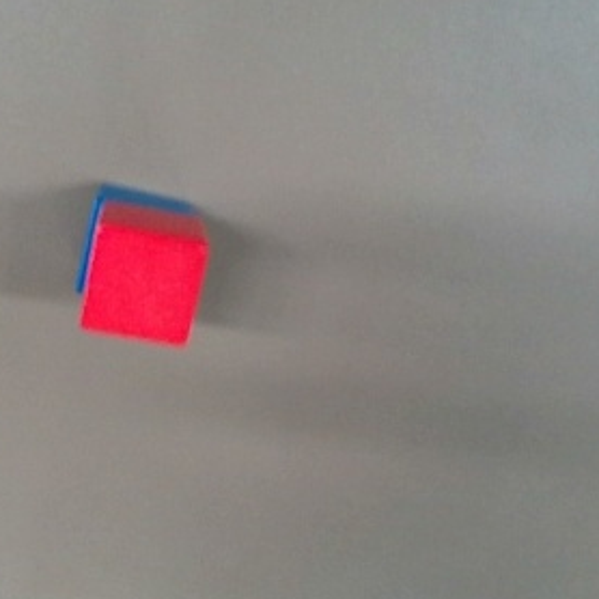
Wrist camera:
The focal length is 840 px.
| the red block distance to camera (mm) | 360 |
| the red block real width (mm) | 48 |
